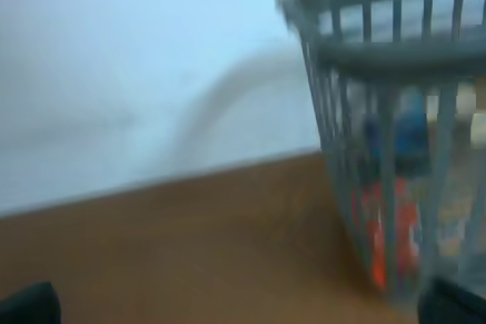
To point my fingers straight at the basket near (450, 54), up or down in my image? up
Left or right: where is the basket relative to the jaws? right
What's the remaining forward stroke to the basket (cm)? 11.5
